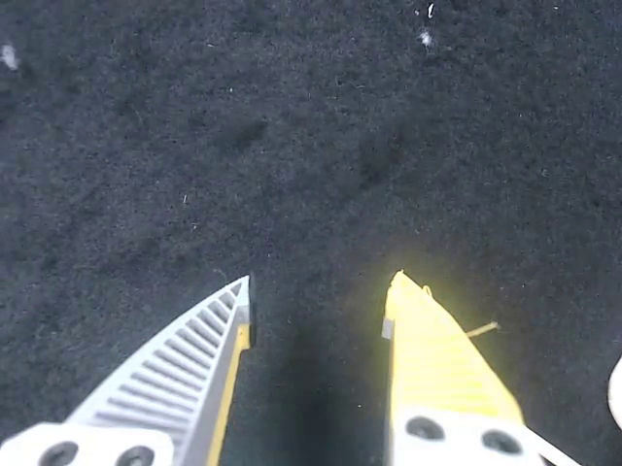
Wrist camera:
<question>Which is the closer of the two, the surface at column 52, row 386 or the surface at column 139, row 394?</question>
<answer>surface at column 139, row 394</answer>
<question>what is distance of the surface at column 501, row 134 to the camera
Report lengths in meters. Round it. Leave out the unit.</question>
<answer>0.19</answer>
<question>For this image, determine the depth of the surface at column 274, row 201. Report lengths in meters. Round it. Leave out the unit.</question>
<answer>0.17</answer>
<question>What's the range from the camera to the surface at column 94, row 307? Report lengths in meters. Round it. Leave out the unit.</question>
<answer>0.15</answer>
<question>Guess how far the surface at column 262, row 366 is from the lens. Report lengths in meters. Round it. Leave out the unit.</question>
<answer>0.16</answer>
